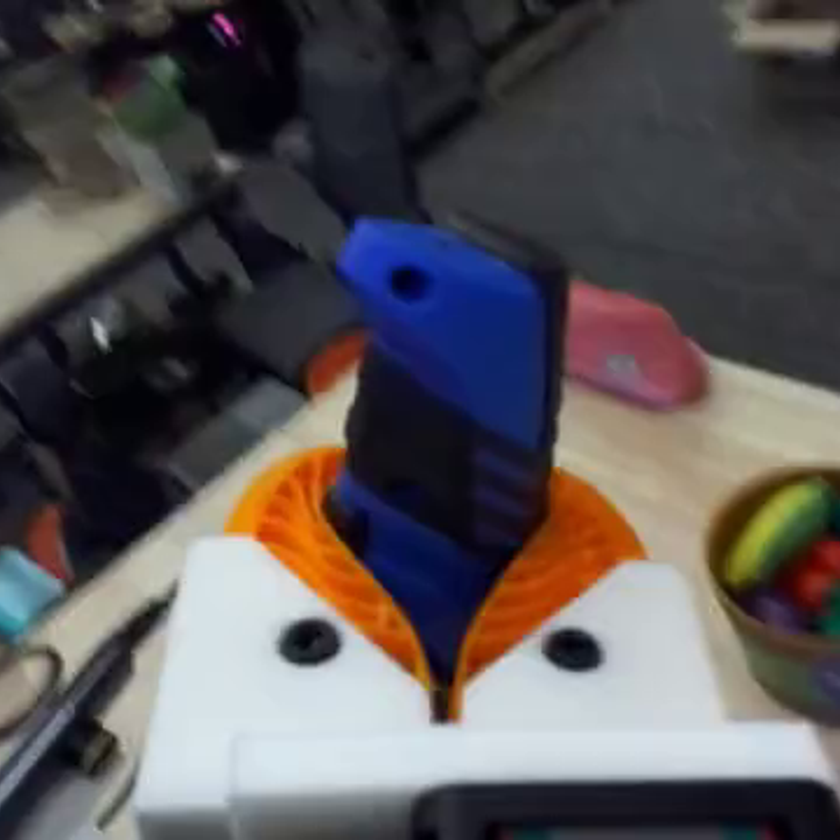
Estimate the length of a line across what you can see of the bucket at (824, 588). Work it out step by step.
True size ≈ 16.2 cm
Opposite edges: (824, 467), (824, 719)
Size in pixels = 719 - 467 = 252 px
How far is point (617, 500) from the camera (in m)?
0.77
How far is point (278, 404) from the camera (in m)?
1.34
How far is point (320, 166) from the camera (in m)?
2.24
